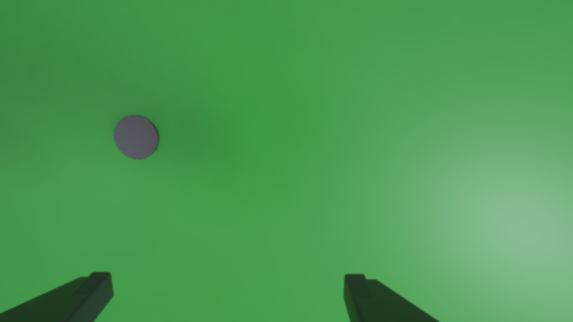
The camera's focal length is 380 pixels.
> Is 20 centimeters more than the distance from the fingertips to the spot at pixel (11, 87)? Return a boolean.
true
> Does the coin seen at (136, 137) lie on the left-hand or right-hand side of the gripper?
left
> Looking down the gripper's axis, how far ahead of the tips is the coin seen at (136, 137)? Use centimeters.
roughly 6.2 centimeters
